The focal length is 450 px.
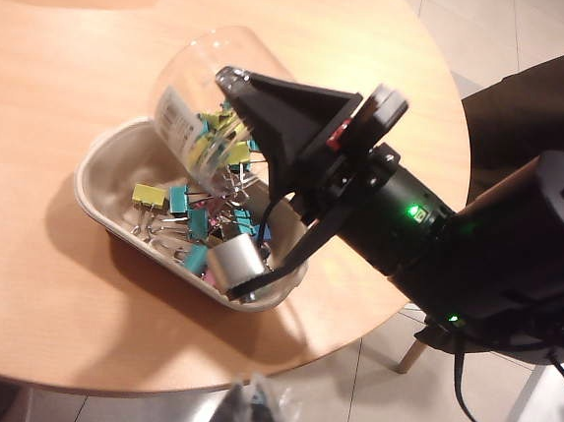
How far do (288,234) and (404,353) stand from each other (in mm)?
977

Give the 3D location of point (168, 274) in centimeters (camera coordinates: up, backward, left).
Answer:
(-5.3, -36.7, 9.3)

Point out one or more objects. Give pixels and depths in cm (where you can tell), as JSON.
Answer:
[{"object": "beige paper tray", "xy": [96, 194], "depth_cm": 35.2}, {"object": "table", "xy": [53, 72], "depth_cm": 42.6}, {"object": "clear clip tub", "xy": [195, 91]}]

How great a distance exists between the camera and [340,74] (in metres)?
0.572

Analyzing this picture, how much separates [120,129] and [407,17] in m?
0.523

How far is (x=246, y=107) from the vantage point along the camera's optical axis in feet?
0.827

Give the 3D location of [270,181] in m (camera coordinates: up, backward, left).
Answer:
(0.018, -0.277, 0.007)

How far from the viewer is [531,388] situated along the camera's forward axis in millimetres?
457

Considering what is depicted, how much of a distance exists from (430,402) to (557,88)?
0.841 meters

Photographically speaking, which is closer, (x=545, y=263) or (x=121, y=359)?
(x=545, y=263)

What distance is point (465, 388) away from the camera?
123.8 centimetres

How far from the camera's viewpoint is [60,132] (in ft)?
1.306

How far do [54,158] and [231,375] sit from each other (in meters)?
0.234

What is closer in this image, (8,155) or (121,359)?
(121,359)

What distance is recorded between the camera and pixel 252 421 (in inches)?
3.28

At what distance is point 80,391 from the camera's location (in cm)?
31.2

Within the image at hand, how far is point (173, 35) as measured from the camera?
0.504 metres

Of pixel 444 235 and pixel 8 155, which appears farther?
pixel 8 155
